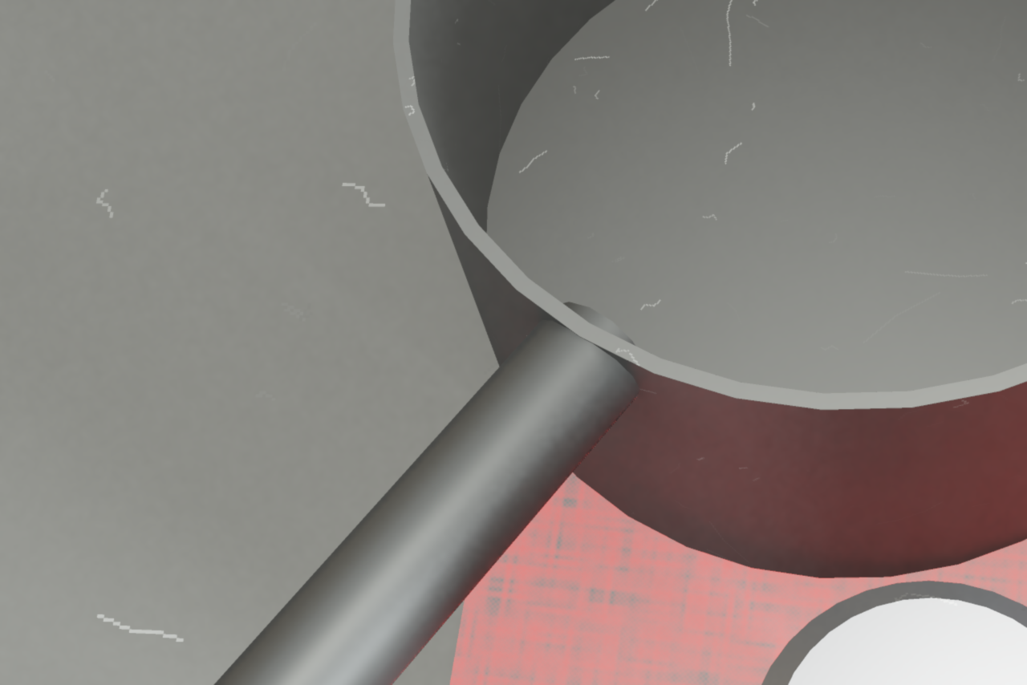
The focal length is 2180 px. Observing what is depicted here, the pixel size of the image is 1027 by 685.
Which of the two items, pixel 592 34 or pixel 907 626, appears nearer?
pixel 907 626

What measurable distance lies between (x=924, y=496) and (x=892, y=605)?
10.0 cm

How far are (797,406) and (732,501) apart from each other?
2.25 inches

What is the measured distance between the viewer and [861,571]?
44.9 cm

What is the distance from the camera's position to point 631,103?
50.4cm

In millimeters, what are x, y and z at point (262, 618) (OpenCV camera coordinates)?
(-54, 59, 466)

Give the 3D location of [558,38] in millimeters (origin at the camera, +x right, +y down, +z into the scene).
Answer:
(11, -71, 508)

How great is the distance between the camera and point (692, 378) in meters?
0.37

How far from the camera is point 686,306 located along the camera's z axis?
48.0cm

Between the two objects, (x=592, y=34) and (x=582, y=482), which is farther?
(x=592, y=34)

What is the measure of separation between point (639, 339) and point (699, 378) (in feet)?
0.35

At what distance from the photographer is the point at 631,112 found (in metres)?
0.50

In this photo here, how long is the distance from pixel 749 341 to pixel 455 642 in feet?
0.30

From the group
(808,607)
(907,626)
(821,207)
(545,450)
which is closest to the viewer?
(907,626)

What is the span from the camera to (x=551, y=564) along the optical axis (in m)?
0.46

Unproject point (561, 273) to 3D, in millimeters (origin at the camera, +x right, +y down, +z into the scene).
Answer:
(11, -16, 487)

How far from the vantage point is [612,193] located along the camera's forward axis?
494 millimetres

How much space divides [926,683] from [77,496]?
9.27 inches

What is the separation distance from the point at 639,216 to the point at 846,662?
0.647 feet

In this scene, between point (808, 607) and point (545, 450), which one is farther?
point (808, 607)

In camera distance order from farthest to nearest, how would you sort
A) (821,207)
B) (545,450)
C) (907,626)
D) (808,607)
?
(821,207) > (808,607) > (545,450) > (907,626)

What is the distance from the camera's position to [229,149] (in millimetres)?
517

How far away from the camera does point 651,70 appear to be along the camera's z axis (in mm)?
507
